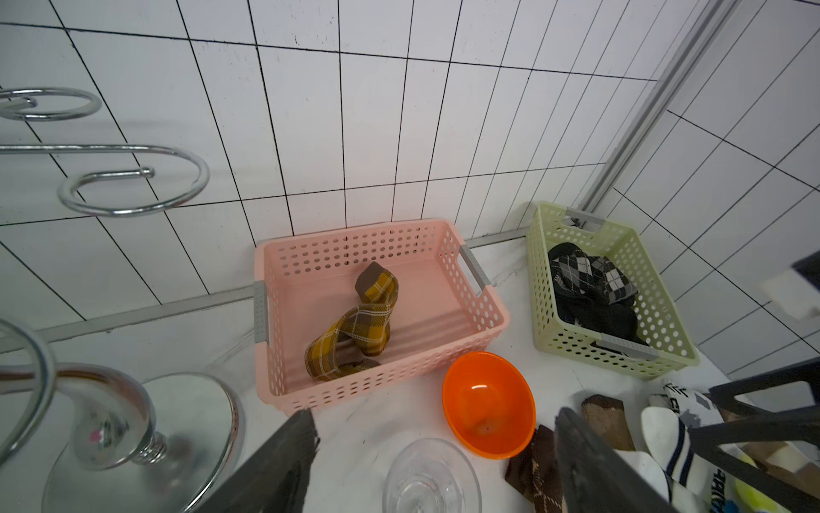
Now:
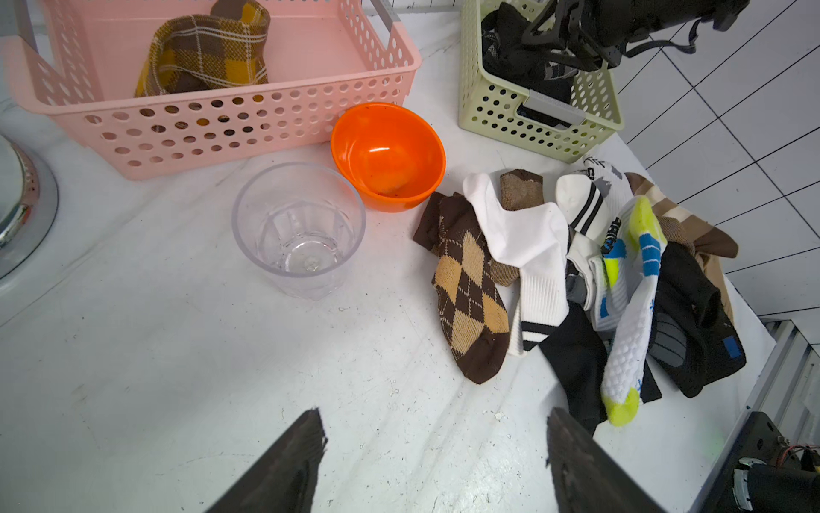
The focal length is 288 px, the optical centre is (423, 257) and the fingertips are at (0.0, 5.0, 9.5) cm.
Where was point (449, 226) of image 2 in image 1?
[544, 477]
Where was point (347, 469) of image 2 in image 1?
out of view
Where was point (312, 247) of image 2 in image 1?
[418, 490]
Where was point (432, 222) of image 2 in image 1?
[524, 463]
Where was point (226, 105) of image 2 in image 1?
[372, 378]
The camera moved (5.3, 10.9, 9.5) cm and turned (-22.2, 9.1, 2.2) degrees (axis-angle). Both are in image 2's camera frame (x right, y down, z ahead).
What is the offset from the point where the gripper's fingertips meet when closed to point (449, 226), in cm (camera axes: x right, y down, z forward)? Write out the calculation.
In image 1: (544, 477)
Lens distortion: small, but non-square pixels can throw off triangulation
Estimated depth ≈ 29.1 cm
Right of the camera ≈ 2.6 cm
Down from the camera ≈ -2.9 cm
Offset = (right, down, depth) - fingertips = (2.6, -2.9, 29.1) - (0.0, 5.0, 9.5) = (2.6, -7.9, 19.6) cm
Is that point where the fingertips would close? no
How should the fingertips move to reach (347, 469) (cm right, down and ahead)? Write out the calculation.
In image 1: out of view, so can't triangulate
Estimated depth ≈ 22.4 cm
Right of the camera ≈ -5.9 cm
Down from the camera ≈ 15.4 cm
Offset = (right, down, depth) - fingertips = (-5.9, 15.4, 22.4) - (0.0, 5.0, 9.5) = (-5.9, 10.4, 12.9) cm
Is that point where the fingertips would close? no
